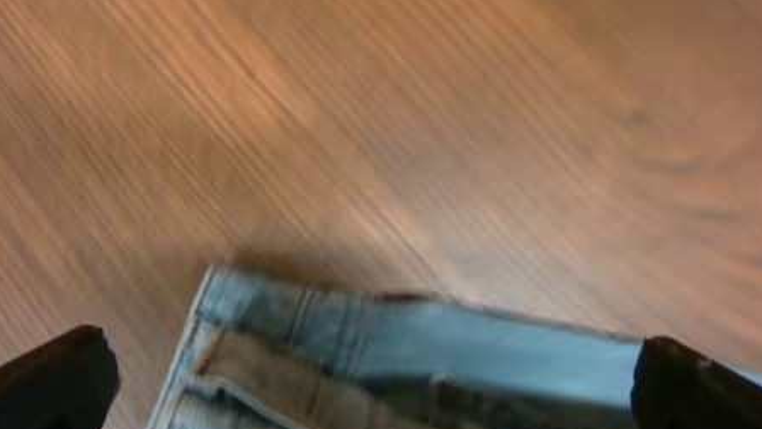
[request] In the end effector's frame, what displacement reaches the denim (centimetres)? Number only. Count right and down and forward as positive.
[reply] -1.9, +10.4, +9.2
